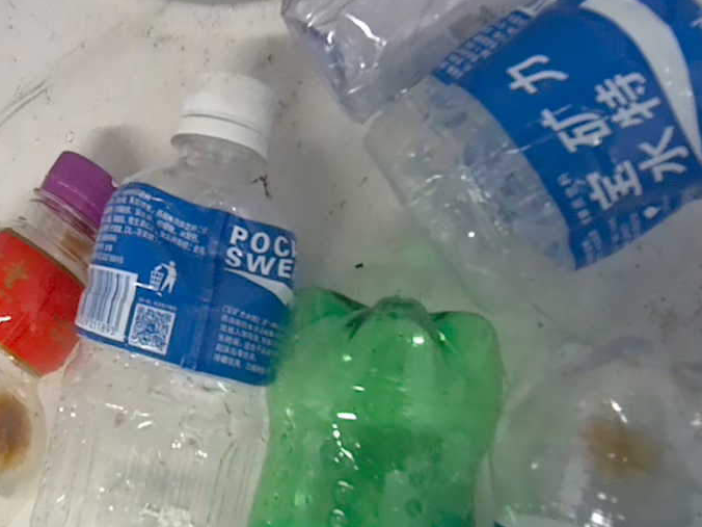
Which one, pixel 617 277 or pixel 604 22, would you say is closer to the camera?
pixel 604 22

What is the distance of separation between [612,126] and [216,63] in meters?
0.151

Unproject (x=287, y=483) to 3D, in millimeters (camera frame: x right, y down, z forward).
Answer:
(-19, 55, 190)

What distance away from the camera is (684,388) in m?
0.178

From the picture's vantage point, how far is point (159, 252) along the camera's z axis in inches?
7.77

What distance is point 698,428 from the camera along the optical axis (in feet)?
0.574

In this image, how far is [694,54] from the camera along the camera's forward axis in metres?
0.180

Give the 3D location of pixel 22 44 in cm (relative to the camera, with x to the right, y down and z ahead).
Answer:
(-14.9, -9.4, 29.2)

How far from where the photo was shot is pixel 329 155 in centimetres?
26.0

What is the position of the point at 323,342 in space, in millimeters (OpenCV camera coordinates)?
(-9, 20, 194)

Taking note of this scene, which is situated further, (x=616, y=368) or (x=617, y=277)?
(x=617, y=277)

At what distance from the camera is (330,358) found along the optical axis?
19.2 cm

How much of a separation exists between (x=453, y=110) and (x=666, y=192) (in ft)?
0.165

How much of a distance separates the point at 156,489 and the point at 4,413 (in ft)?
0.209

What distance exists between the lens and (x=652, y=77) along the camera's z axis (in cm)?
18.0

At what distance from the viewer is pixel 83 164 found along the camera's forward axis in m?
0.245

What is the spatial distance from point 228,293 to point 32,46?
16.9 cm

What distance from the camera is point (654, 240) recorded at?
23.7 centimetres

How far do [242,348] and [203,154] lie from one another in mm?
62

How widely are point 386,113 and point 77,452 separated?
12.7 centimetres
